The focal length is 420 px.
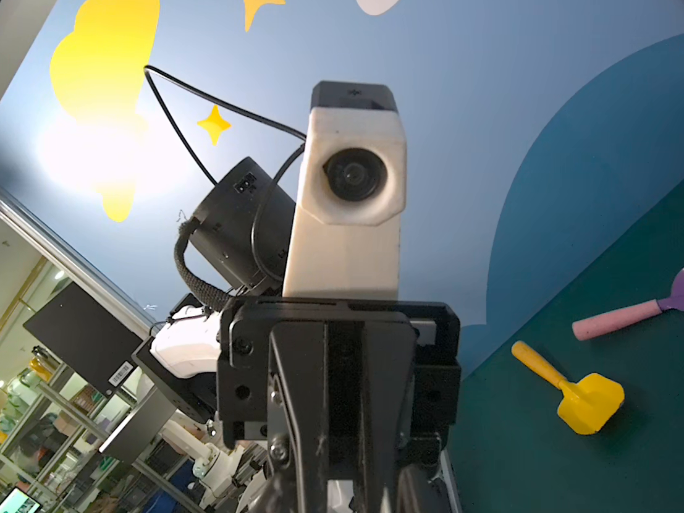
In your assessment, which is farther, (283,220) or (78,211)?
(78,211)

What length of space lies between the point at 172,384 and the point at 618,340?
558 mm

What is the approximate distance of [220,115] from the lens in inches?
28.44

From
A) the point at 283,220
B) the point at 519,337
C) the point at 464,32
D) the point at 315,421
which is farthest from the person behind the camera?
the point at 519,337

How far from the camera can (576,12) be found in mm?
653

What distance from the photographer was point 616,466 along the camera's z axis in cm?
44.4

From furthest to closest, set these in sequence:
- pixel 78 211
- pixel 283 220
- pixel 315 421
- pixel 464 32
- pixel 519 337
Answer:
1. pixel 78 211
2. pixel 519 337
3. pixel 464 32
4. pixel 283 220
5. pixel 315 421

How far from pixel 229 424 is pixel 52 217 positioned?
0.812 meters

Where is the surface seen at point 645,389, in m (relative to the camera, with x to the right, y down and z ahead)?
(0.343, 0.140, 0.476)

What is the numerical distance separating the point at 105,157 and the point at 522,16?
749 millimetres

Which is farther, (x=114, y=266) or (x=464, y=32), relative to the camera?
(x=114, y=266)

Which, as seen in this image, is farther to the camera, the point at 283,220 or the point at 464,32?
the point at 464,32

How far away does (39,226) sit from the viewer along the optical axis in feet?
2.585

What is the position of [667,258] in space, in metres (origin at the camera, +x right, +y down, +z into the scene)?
(0.448, 0.002, 0.578)

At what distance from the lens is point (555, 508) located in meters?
0.466

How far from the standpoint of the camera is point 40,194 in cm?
78.1

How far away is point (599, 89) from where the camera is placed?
2.223 feet

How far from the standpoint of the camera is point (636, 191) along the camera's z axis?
0.709 m

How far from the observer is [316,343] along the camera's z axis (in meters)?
0.140

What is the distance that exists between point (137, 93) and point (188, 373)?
517mm

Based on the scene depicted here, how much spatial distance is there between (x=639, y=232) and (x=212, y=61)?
2.429 ft

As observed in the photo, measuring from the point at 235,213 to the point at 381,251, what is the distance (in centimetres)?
8.9

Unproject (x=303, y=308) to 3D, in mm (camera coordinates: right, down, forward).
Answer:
(-15, 18, 158)
